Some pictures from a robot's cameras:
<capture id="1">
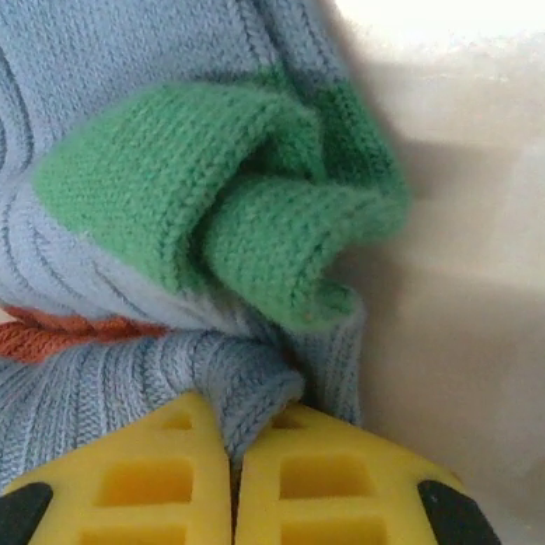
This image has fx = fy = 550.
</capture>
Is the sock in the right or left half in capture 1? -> left
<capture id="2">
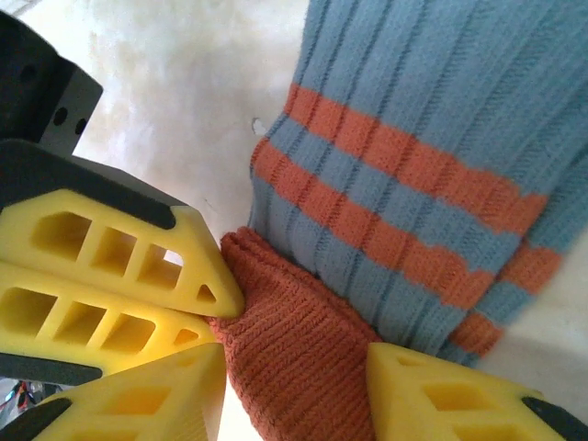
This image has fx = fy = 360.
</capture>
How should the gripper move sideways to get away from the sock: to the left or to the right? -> left
